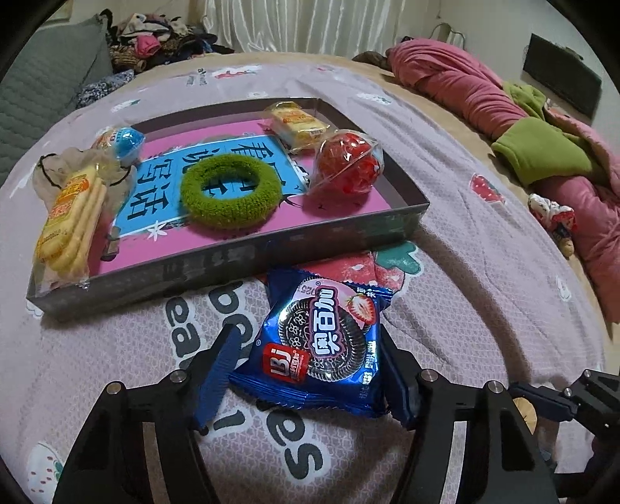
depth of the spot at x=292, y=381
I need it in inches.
The depth is 3.6 in.

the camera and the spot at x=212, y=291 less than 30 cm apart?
Yep

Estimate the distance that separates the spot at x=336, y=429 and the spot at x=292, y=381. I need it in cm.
They're about 3.3 cm apart.

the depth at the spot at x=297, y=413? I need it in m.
The depth is 0.095 m.

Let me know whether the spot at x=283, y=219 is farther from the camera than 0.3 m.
Nope

